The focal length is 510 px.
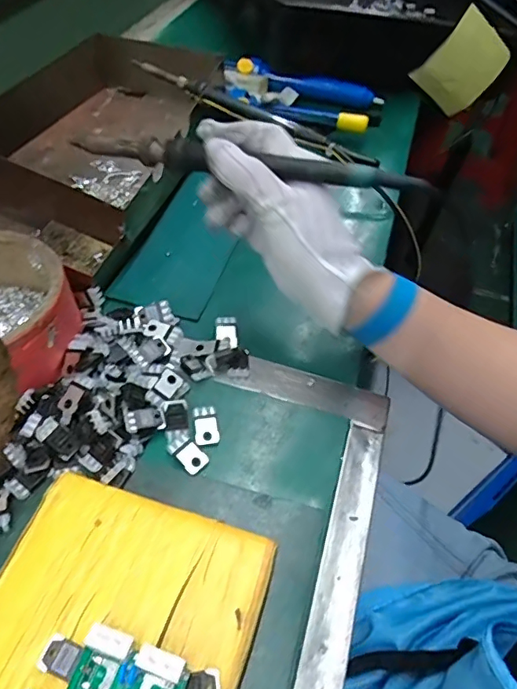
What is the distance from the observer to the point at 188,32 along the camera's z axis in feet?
2.711

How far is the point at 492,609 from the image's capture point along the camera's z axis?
0.417 m

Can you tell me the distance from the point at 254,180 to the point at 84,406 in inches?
7.07

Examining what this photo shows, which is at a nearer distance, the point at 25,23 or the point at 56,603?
the point at 56,603

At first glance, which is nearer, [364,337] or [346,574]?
[346,574]

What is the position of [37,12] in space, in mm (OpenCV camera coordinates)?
(-780, -1171, 1781)

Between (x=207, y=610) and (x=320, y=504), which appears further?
(x=320, y=504)

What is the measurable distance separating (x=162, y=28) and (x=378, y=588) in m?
0.856

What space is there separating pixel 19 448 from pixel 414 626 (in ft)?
1.153

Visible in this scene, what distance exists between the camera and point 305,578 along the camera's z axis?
29.3 cm

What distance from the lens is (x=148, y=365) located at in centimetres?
36.6

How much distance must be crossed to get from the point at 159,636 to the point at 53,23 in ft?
7.096

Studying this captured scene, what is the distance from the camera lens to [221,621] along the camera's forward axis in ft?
0.873

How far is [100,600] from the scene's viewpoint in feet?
0.887

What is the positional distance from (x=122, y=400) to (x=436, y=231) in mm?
1496

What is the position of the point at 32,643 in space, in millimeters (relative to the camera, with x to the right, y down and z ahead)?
(-114, 151, 255)

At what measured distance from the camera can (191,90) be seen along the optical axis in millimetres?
520

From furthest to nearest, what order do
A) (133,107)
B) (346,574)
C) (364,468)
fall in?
(133,107), (364,468), (346,574)

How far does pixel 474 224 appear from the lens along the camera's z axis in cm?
166.1

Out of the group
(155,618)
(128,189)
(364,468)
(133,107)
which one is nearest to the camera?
(155,618)

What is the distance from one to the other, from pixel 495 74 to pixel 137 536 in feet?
2.234

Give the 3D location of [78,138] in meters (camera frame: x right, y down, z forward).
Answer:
(-0.193, -0.221, 0.542)

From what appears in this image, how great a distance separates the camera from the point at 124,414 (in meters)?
0.342
